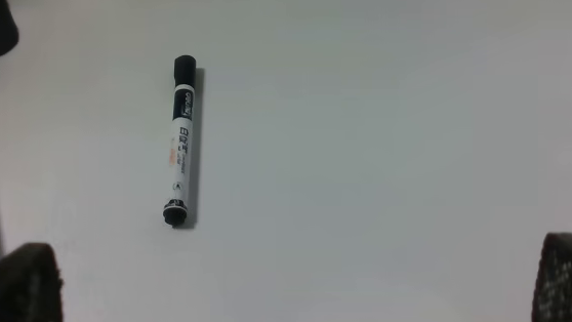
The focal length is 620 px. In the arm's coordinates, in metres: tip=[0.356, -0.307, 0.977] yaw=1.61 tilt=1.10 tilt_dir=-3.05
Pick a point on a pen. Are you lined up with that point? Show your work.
Pen: pixel (174, 211)
Going straight down, the gripper lands: below the image
Error right in the image ≈ -0.091 m
Error up in the image ≈ 0.163 m
Image right, in the arm's axes = (cos(yaw), sin(yaw)) = (cos(1.61), sin(1.61)) = (-0.039, 0.999)
Image up, in the arm's axes = (-sin(yaw), cos(yaw)) = (-0.999, -0.039)
Move = error right · image right + error up · image up = -0.091 · (-0.039, 0.999) + 0.163 · (-0.999, -0.039) = (-0.159, -0.097) m
Goal = tip + move = (0.356, -0.307) + (-0.159, -0.097) = (0.197, -0.404) m
Distance to move = √((-0.159)² + (-0.097)²) = 0.186 m
Lined up (within 0.02 m)? 0.186 ≥ 0.02, so no
